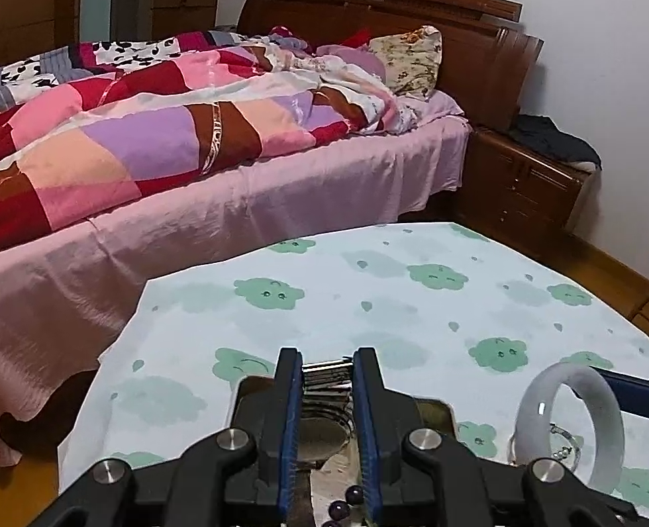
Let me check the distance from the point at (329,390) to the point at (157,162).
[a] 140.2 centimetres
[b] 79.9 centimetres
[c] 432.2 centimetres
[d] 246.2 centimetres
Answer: b
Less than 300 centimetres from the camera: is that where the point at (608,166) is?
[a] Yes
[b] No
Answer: a
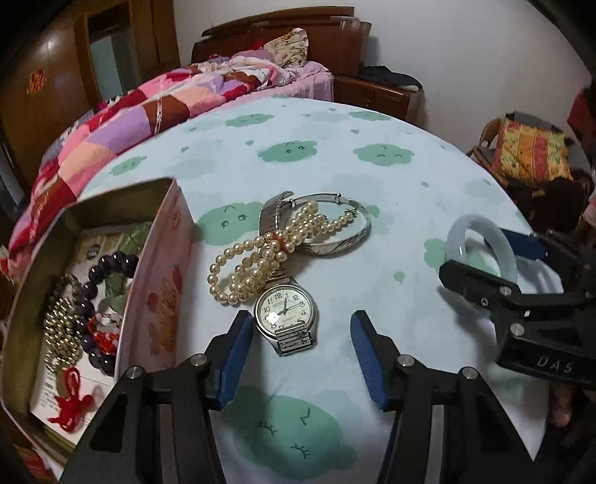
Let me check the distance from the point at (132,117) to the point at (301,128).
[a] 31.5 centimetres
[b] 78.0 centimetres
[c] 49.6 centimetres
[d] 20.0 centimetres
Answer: b
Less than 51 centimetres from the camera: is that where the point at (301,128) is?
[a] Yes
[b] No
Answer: a
